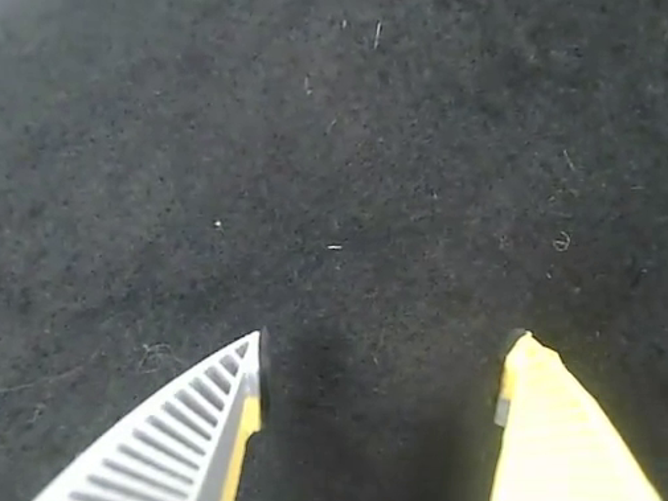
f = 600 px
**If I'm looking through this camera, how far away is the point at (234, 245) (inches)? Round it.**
Maybe 6 inches.

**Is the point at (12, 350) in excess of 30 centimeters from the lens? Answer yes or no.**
No.

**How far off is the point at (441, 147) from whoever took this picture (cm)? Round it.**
15 centimeters, roughly.

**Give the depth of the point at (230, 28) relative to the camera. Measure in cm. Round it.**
Estimated at 14 centimeters.

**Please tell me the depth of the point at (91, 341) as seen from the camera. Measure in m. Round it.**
Maybe 0.14 meters.

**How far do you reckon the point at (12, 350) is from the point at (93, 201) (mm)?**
39 millimeters or so.

